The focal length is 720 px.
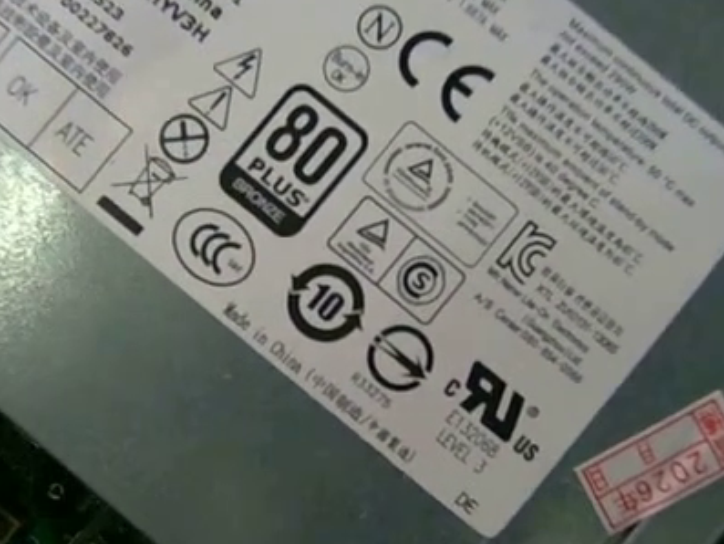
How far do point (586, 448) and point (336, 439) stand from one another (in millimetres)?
23

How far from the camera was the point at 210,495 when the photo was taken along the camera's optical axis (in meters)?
0.06

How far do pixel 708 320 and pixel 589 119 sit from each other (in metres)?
0.02

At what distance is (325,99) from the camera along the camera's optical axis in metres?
0.07

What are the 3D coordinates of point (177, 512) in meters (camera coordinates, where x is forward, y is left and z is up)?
(0.063, 0.016, -0.021)

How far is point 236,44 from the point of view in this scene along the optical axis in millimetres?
66

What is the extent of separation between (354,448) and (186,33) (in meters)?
0.04

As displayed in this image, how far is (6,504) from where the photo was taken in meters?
0.19

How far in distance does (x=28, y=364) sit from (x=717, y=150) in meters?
0.07

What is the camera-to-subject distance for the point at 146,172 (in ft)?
0.21

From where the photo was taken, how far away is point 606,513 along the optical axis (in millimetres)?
66

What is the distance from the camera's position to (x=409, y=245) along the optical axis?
2.60 inches

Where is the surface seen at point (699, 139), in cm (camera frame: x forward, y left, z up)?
(6.9, -3.1, 1.2)

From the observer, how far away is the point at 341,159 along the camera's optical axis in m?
0.07
